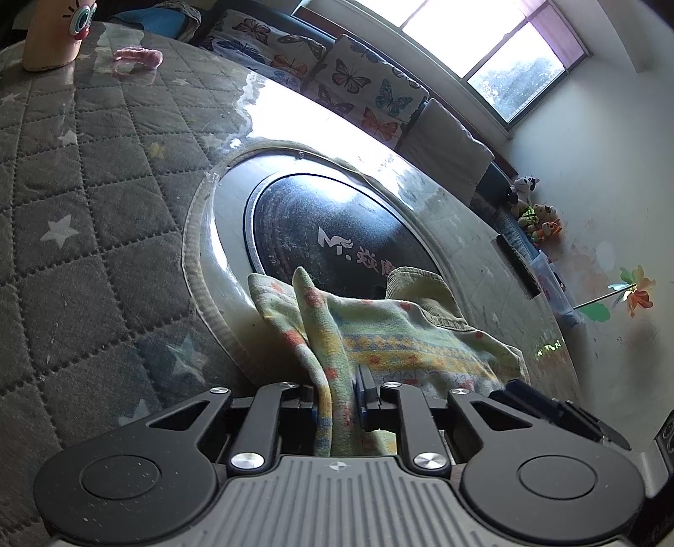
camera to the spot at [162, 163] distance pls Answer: ~19 centimeters
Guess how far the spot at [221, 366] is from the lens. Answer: ~14 centimeters
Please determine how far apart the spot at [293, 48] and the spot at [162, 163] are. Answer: ~153 centimeters
